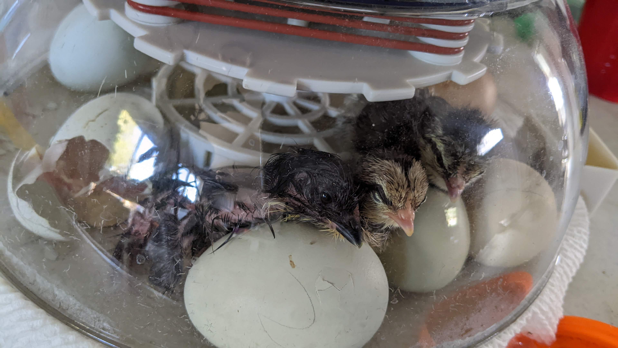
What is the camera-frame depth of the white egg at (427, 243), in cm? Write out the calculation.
Edge pixels: (462, 200), (391, 285)
Actual span parallel to the image plane ≈ 3.7 cm
Span in the image = sqrt((462 - 391)^2 + (285 - 200)^2) = 111 px
Focal length ≈ 440 px
Distance = focal length * actual span / span in the image = 440 * 3.7 / 111 = 14.7 cm
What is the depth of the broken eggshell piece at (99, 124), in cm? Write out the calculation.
Edge pixels: (0, 126), (164, 126)
Actual span parallel to the image plane ≈ 5.2 cm
Span in the image = 164 - 0 = 164 px
Distance = focal length * actual span / span in the image = 440 * 5.2 / 164 = 14.0 cm
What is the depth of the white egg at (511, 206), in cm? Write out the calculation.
Edge pixels: (509, 159), (509, 267)
Actual span parallel to the image plane ≈ 3.9 cm
Span in the image = 267 - 159 = 108 px
Distance = focal length * actual span / span in the image = 440 * 3.9 / 108 = 15.9 cm
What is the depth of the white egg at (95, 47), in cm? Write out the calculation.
Edge pixels: (67, 15), (132, 80)
Actual span parallel to the image plane ≈ 3.1 cm
Span in the image = sqrt((132 - 67)^2 + (80 - 15)^2) = 92 px
Distance = focal length * actual span / span in the image = 440 * 3.1 / 92 = 14.8 cm
